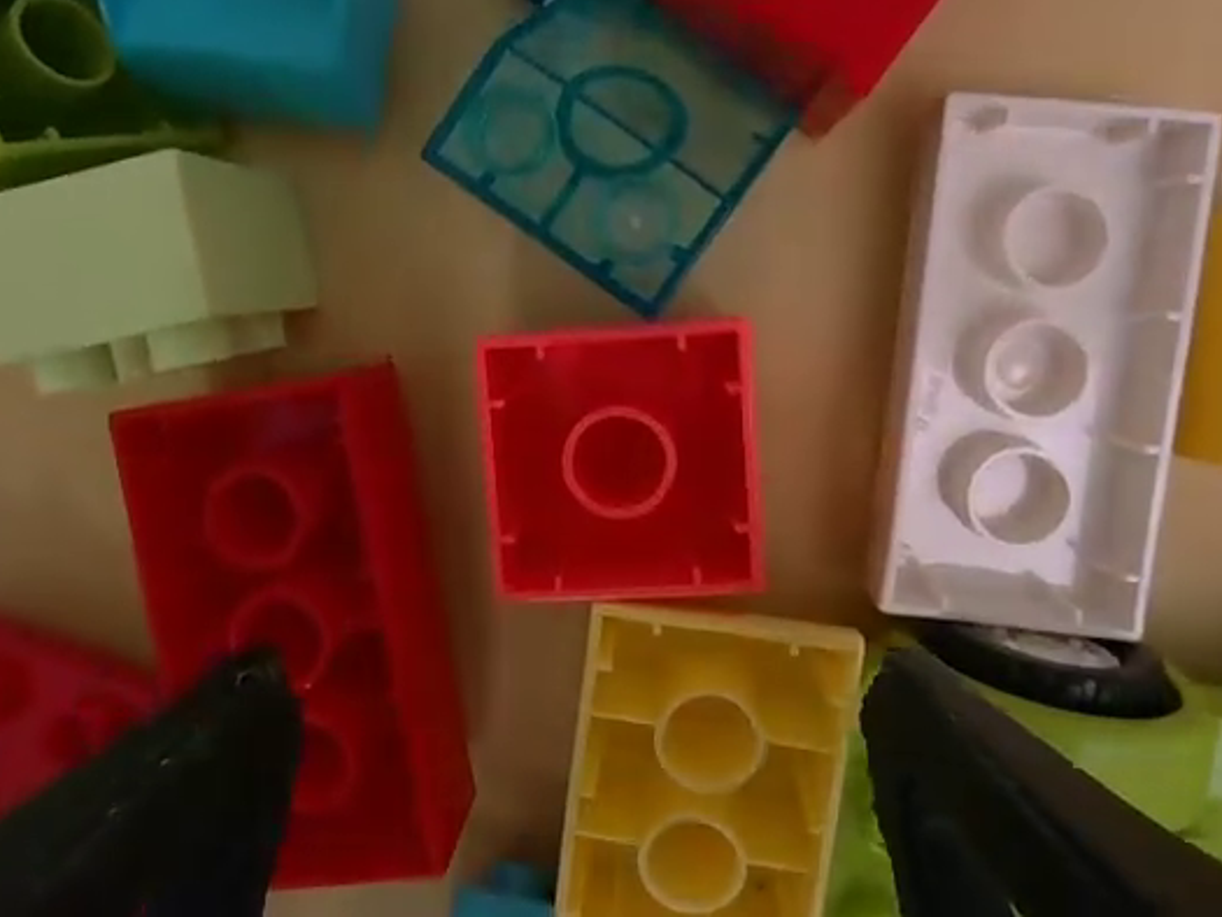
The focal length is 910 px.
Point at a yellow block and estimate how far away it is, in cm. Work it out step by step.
Position in the image: (715, 720)
Endpoints: (576, 755), (839, 788)
Span in the image = √((839 − 576)² + (788 − 755)²) = 265 px
True span ≈ 3.2 cm
Distance = focal length × true span / span in the image = 910 × 3.2 / 265 = 11.0 cm
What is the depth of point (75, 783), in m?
0.064
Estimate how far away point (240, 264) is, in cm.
11.2
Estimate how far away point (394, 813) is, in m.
0.114
